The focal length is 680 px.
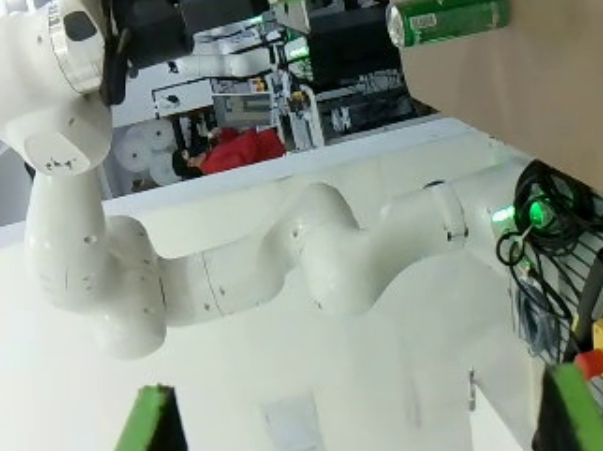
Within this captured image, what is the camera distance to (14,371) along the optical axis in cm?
208.5

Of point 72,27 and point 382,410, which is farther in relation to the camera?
point 382,410

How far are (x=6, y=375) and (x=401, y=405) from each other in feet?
4.508

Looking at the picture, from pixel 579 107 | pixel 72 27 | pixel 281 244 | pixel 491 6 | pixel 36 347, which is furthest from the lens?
pixel 36 347

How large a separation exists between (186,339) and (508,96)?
1.576 metres

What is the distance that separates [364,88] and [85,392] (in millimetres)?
2490

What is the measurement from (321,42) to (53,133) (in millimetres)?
3055

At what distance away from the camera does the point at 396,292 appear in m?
2.183

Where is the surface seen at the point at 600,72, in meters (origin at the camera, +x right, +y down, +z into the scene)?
(0.275, -0.138, 0.568)

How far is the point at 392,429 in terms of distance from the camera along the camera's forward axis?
2385 mm

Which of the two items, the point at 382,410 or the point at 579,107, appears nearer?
the point at 579,107

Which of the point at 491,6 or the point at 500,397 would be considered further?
the point at 500,397

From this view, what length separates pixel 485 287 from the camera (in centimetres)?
222.7

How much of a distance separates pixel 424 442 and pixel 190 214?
48.87 inches

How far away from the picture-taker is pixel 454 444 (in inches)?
97.13

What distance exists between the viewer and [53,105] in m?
0.556

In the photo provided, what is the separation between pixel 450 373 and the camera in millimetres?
2336

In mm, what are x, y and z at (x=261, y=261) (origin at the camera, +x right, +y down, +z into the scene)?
(-62, 55, 1033)

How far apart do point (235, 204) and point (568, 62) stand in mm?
1490

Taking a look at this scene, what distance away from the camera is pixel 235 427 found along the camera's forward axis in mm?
2276

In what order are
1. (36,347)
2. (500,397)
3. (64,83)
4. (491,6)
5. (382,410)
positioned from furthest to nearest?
(382,410)
(36,347)
(500,397)
(491,6)
(64,83)

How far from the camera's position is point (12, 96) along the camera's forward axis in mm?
540

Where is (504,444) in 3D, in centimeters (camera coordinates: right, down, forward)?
(37.6, 41.3, 118.1)
